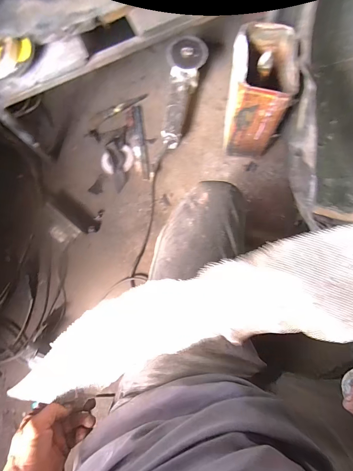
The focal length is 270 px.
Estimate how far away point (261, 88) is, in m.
0.603
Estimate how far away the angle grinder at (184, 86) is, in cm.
76.6
